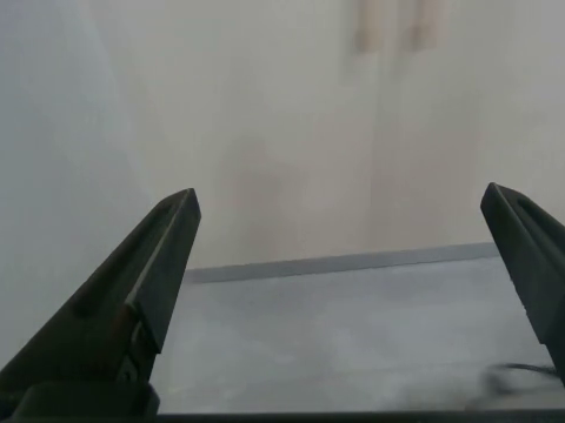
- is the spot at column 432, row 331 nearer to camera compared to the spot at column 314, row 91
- No.
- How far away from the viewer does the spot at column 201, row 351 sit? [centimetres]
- 79.1 cm.
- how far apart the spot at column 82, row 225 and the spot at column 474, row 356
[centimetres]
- 73.1 cm.
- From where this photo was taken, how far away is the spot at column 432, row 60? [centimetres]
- 55.7 cm.
